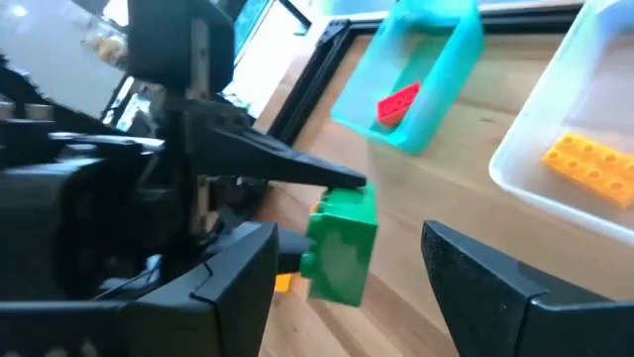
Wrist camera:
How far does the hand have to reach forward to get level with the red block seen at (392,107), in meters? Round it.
0.33 m
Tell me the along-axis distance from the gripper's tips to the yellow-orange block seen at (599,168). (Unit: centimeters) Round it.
14 cm
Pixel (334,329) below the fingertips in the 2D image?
yes
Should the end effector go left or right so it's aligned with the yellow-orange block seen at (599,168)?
right
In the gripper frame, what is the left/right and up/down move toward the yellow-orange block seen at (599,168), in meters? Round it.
right: 0.20 m, down: 0.02 m
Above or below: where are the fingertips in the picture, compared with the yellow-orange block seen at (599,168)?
below
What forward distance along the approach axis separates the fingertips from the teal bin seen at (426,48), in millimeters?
391 mm
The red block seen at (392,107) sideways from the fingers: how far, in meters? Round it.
right: 0.08 m
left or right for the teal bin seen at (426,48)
right
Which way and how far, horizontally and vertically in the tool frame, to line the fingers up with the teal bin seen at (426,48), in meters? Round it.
right: 0.13 m, up: 0.07 m
